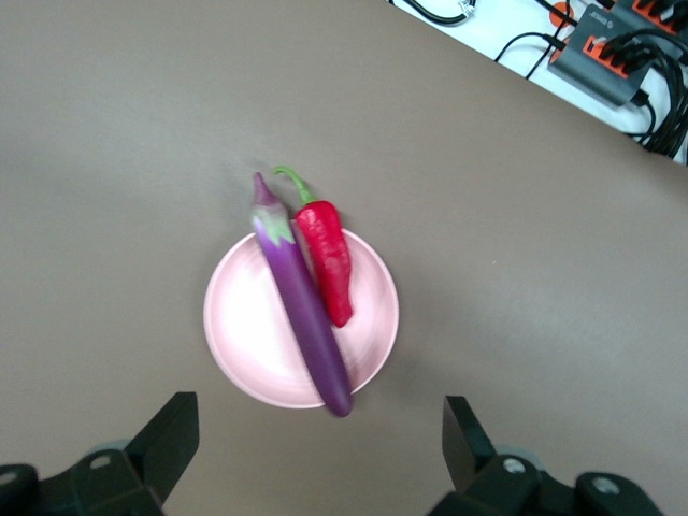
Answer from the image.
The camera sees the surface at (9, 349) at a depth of 43.6 cm.
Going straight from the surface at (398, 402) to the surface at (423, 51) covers 38.8 cm.
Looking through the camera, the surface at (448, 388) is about 47.6 cm away.
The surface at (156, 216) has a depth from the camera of 43.9 cm.
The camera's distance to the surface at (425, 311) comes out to 46.7 cm.
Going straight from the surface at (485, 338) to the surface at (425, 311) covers 7.7 cm.
